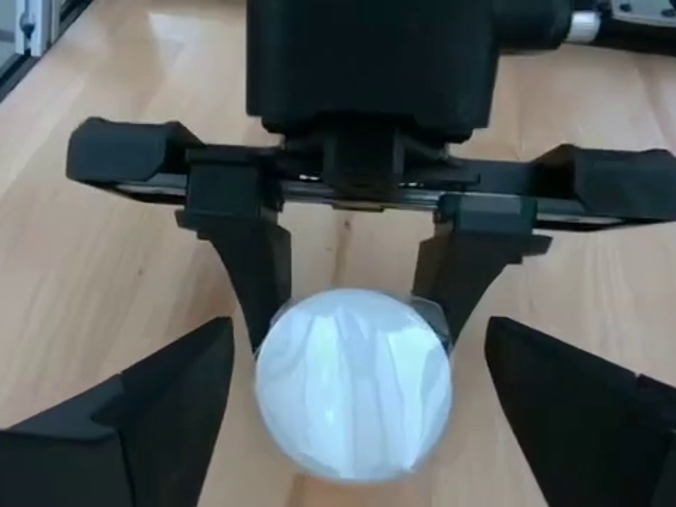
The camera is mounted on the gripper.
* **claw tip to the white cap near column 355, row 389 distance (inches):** 0.7
